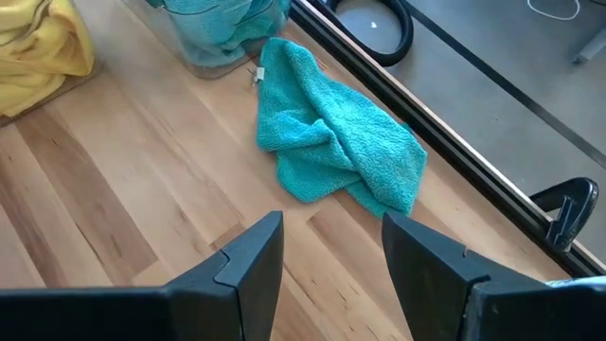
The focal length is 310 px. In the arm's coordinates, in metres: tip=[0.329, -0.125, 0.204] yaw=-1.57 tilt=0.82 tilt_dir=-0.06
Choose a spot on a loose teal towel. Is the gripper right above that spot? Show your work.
Loose teal towel: at (338, 147)
Where the gripper would land: (303, 286)
Error right in the image ≈ 0.033 m
Error up in the image ≈ 0.137 m
Image right, in the arm's axes = (cos(yaw), sin(yaw)) = (cos(-1.57), sin(-1.57)) = (0.001, -1.000)
Image up, in the arm's axes = (-sin(yaw), cos(yaw)) = (1.000, 0.001)
Move = error right · image right + error up · image up = 0.033 · (0.001, -1.000) + 0.137 · (1.000, 0.001) = (0.137, -0.033) m
New position = tip + move = (0.329, -0.125) + (0.137, -0.033) = (0.466, -0.158) m
Length of the move = √(0.137² + (-0.033)²) = 0.141 m
Lined up (within 0.02 m)? 0.141 ≥ 0.02, so no
